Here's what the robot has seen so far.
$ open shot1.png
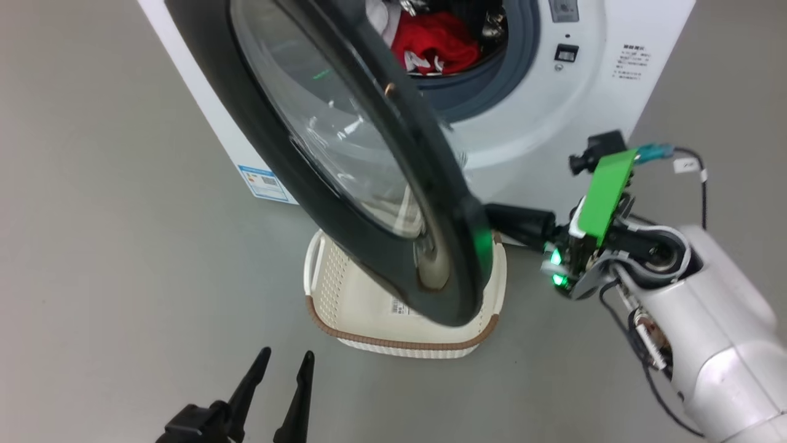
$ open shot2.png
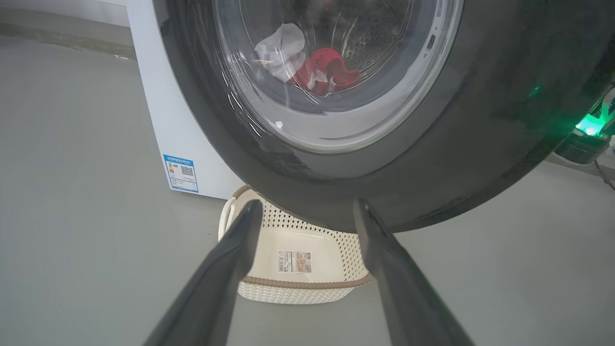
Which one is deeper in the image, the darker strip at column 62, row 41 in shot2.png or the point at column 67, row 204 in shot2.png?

The darker strip at column 62, row 41 in shot2.png.

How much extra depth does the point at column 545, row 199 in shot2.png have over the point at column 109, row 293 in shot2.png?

~49.5 centimetres.

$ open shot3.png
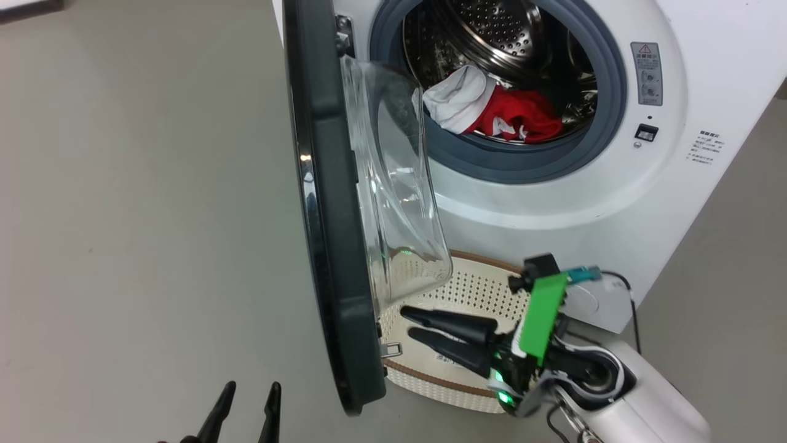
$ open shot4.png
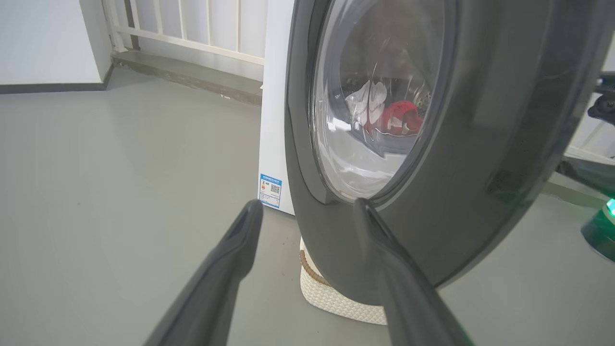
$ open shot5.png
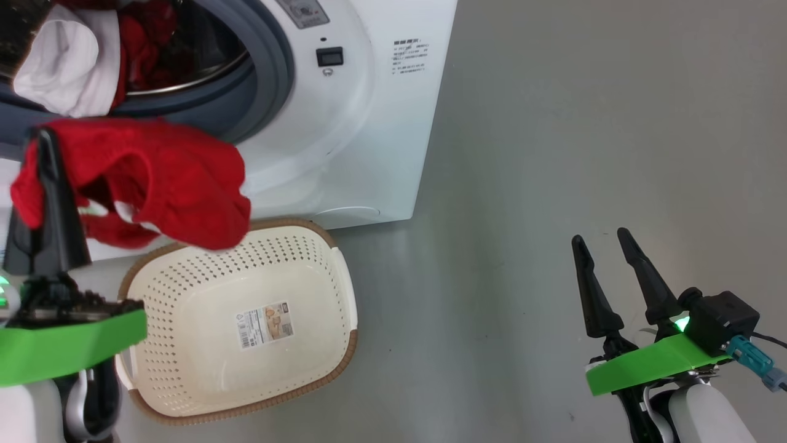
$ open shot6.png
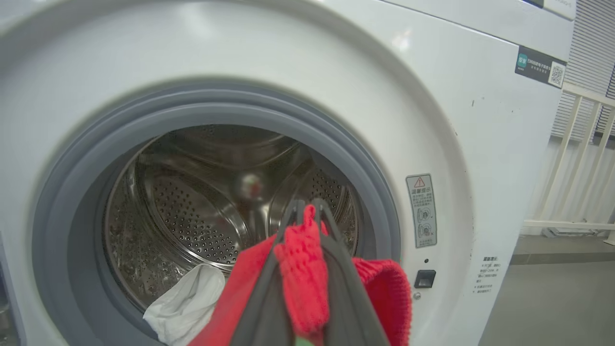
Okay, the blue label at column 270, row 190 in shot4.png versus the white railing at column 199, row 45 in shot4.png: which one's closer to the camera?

The blue label.

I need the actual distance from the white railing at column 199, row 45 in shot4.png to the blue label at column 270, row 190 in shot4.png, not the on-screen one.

~91.3 centimetres.

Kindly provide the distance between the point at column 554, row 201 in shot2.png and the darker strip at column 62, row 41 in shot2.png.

~212.5 centimetres.

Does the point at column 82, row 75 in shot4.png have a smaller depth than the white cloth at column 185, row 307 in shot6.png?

No.

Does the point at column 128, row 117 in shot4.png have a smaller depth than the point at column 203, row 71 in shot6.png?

No.

